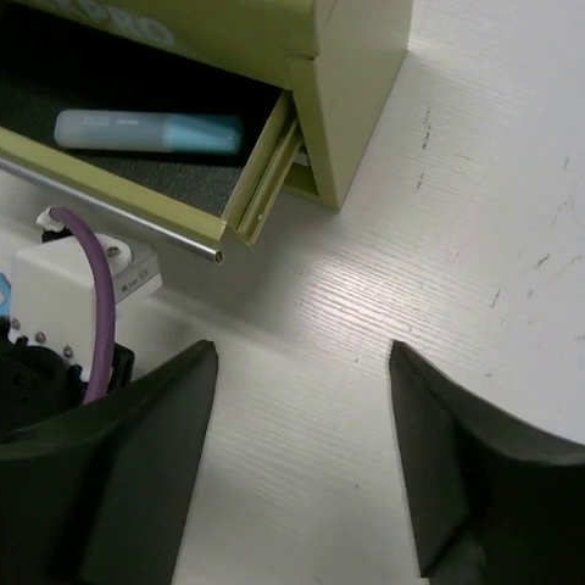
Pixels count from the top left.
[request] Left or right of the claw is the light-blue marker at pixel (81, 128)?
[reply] left
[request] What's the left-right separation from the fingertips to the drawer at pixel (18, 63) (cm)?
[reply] left 19.8 cm
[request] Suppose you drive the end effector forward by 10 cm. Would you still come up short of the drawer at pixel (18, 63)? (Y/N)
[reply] Y
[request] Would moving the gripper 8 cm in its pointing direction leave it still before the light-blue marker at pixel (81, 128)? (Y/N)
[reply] Y
